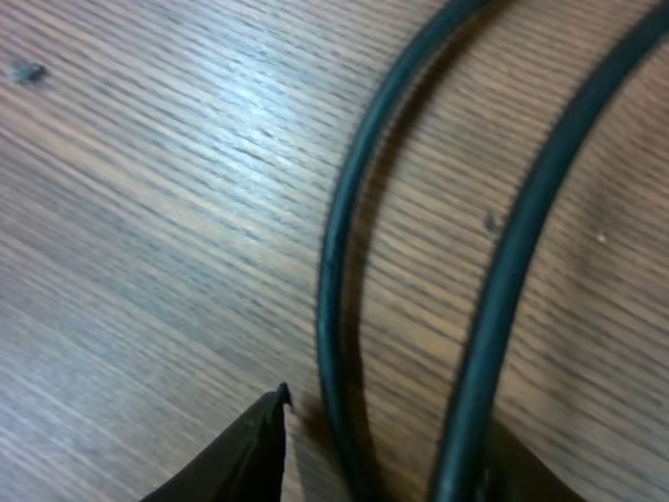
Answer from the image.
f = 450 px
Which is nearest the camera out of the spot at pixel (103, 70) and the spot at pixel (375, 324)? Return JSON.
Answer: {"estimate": "spot at pixel (375, 324)"}
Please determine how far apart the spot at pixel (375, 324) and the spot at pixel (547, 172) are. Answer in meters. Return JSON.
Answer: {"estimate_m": 0.050}
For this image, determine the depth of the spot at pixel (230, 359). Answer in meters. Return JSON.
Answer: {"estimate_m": 0.110}
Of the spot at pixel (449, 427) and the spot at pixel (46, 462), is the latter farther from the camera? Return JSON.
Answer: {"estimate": true}
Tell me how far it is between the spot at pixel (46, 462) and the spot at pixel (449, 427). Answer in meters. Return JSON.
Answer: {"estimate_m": 0.103}
